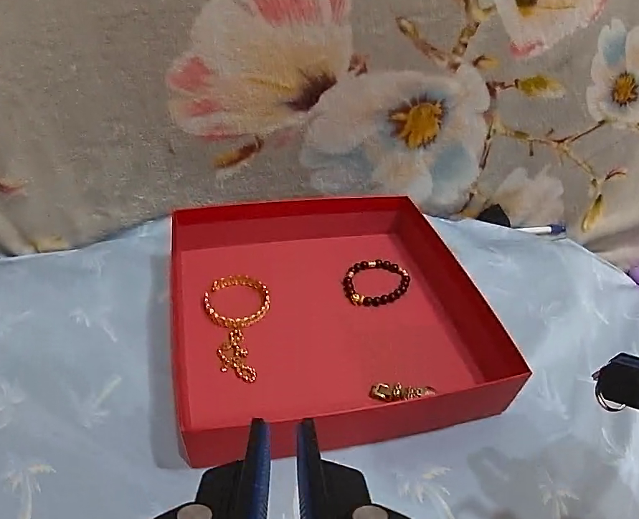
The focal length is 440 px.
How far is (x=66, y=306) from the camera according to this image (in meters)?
0.351

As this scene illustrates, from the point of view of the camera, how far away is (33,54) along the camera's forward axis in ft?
1.054

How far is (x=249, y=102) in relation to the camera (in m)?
0.419

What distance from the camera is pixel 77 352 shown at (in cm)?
31.1

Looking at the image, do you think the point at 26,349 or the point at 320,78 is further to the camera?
the point at 320,78

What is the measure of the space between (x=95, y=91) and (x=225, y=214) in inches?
7.15

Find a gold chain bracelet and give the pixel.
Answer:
(236, 310)

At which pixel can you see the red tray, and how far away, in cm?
[447, 295], 39.2 cm

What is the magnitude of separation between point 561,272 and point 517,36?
27.5 cm

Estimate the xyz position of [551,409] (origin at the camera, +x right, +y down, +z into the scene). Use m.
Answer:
(0.200, 0.120, 0.323)

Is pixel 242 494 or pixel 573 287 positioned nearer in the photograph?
pixel 242 494

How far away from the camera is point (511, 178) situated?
1.795 ft

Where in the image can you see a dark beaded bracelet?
(376, 284)

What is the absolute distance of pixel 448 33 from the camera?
399mm

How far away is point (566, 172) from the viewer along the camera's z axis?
1.771 feet

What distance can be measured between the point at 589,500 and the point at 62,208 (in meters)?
0.567

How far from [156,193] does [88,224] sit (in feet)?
0.291

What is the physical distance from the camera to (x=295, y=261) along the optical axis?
42.9cm

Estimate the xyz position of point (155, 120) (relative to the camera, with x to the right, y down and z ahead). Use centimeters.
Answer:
(-16.0, -14.3, 40.5)

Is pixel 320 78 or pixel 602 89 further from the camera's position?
pixel 602 89
